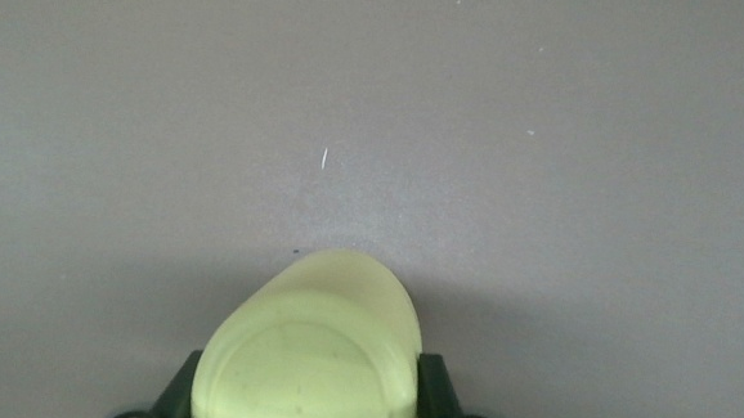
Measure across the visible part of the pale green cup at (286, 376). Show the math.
Real size ≈ 5.6 cm
Edges: (195, 376), (416, 376)
Size in pixels = 416 - 195 = 221 px
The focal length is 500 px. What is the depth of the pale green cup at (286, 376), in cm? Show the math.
Distance = focal length · real size / size in pixels = 500 · 5.6 / 221 = 12.7 cm
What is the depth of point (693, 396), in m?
0.206
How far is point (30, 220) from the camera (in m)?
0.229
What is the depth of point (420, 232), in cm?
22.0
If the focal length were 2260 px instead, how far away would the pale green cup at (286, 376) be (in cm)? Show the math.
Distance = focal length · real size / size in pixels = 2260 · 5.6 / 221 = 57.3 cm
